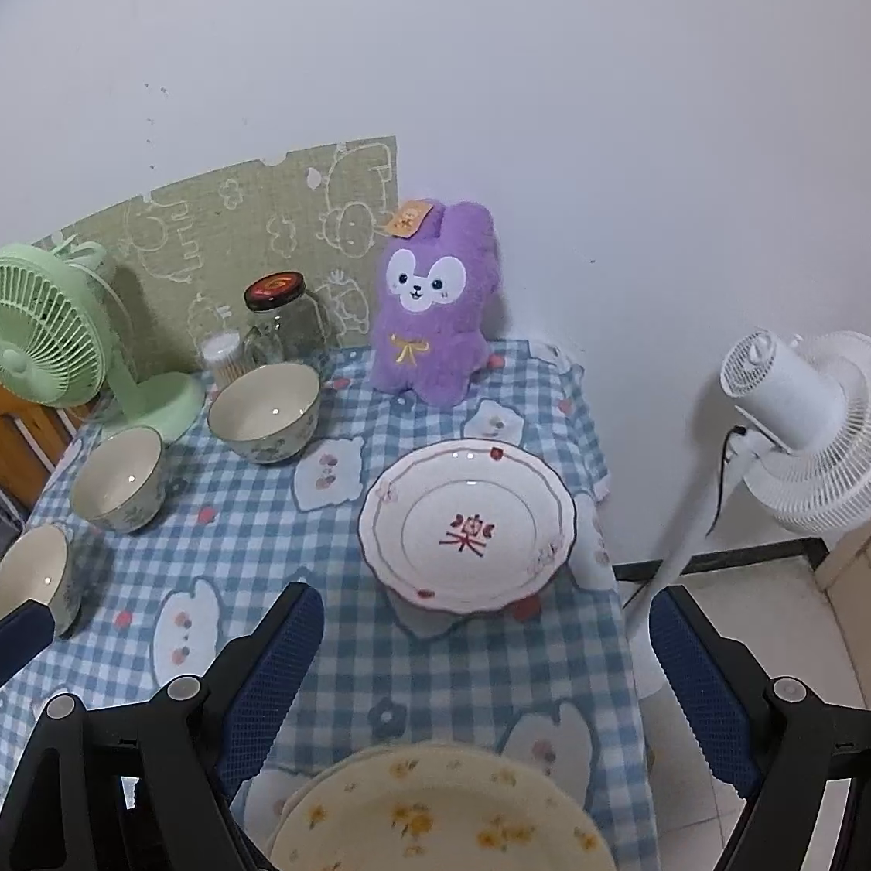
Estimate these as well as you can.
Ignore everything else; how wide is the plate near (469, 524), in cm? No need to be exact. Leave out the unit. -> 18
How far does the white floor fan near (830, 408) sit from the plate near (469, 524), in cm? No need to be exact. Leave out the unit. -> 46
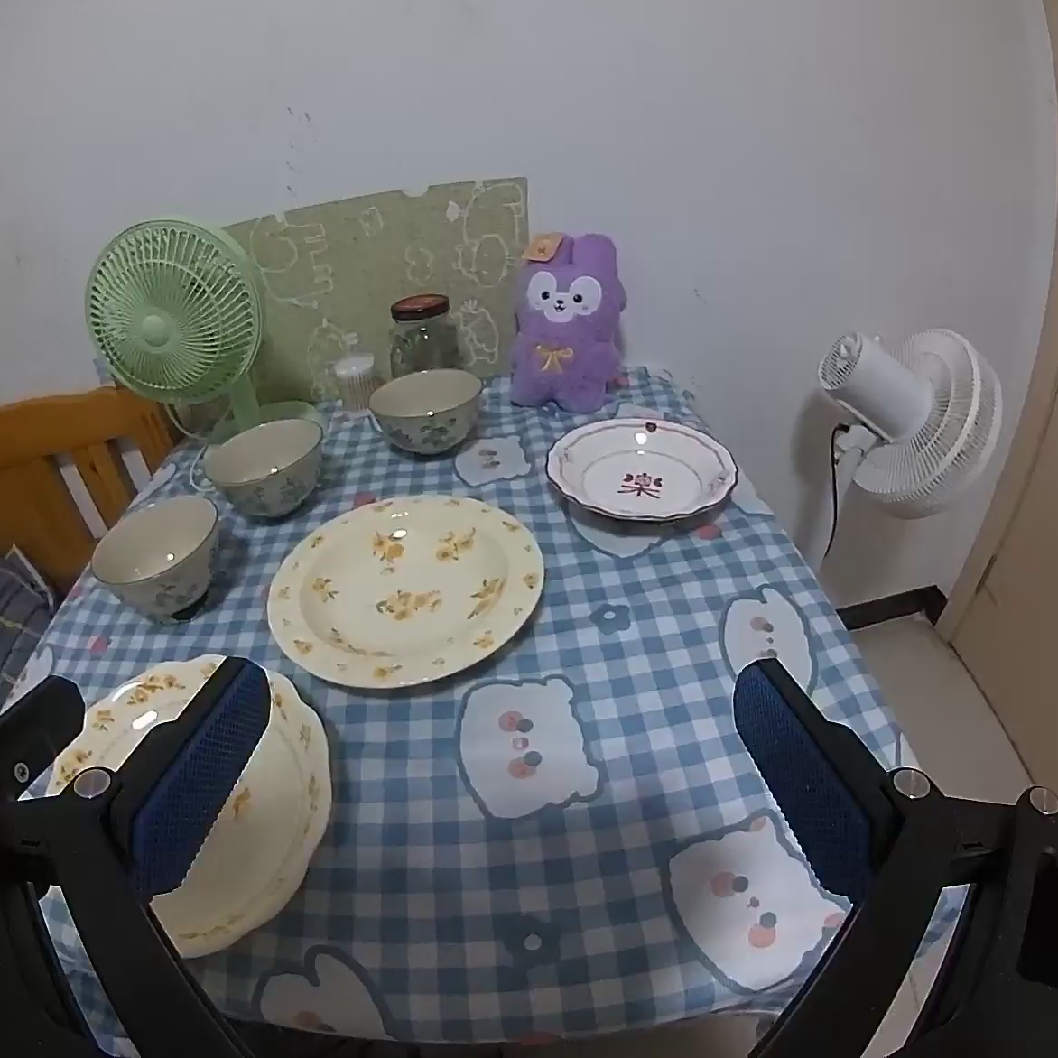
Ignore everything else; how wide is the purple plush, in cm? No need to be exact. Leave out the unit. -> 12
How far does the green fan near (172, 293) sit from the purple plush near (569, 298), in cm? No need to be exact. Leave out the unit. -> 44
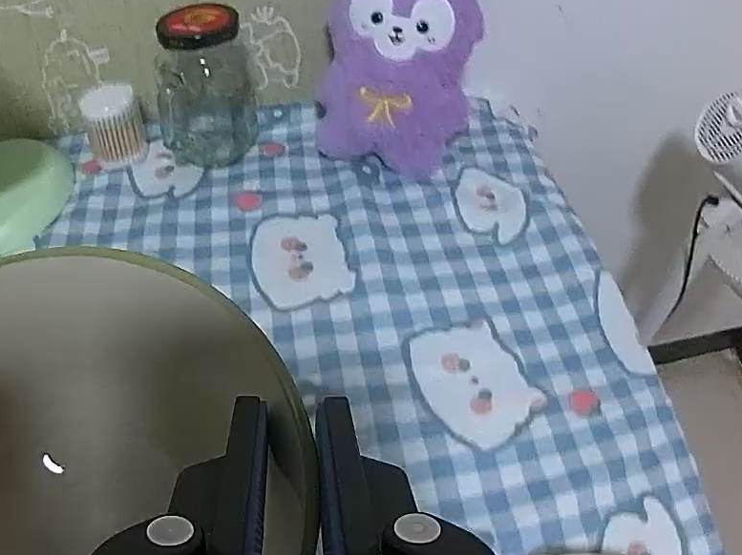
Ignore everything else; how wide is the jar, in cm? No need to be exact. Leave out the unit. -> 8
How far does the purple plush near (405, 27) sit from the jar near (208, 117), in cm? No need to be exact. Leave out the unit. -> 19
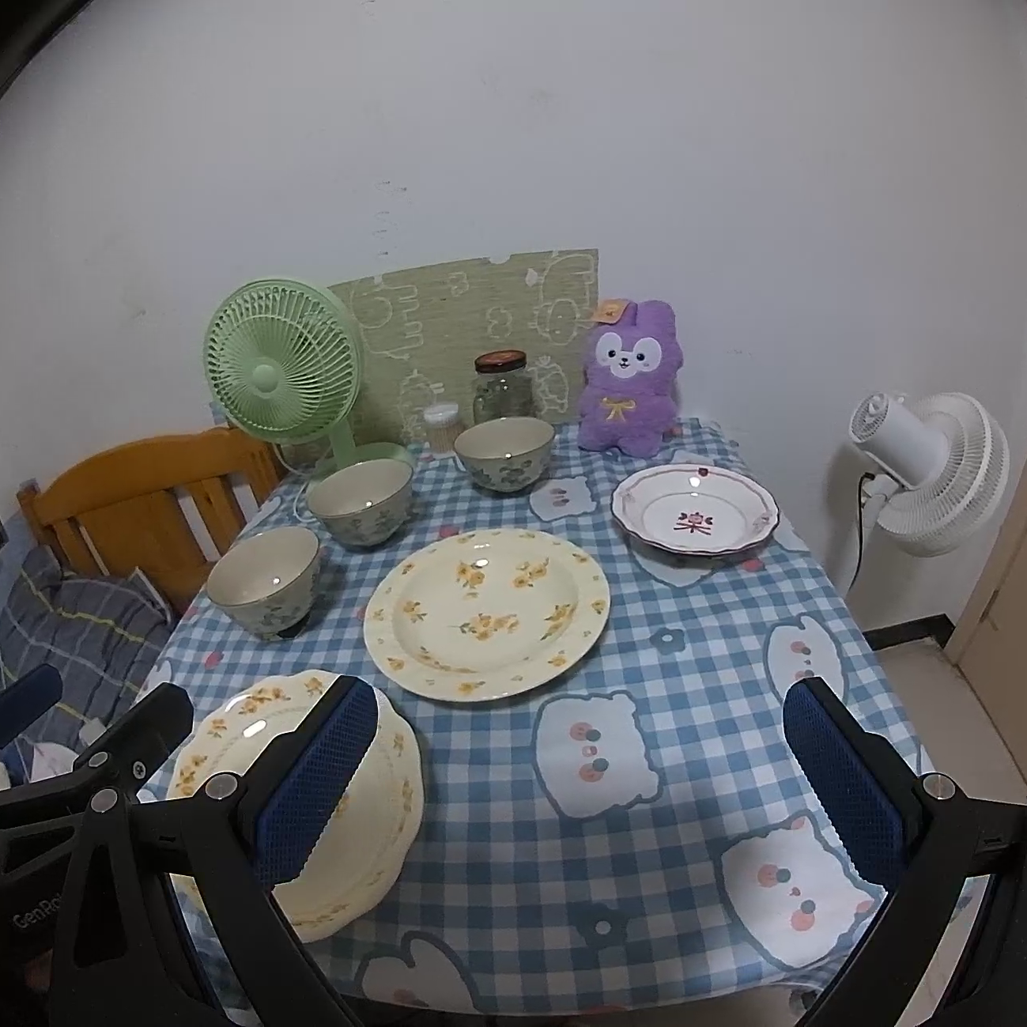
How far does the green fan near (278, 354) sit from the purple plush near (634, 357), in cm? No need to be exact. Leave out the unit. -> 44
